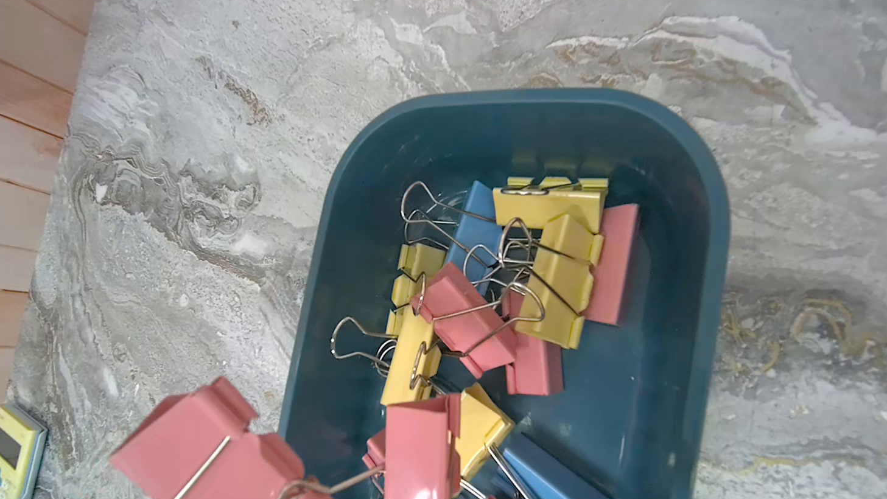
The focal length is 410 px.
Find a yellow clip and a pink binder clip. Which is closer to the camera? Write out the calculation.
Yellow clip: pixel (413, 367), depth: about 20.6 cm
Pink binder clip: pixel (620, 218), depth: about 18.4 cm
Compare the depths: 18.4 < 20.6
Closer to the camera: pink binder clip
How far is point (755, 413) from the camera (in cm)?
17.3
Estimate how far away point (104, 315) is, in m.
0.383
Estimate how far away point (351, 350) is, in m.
0.218
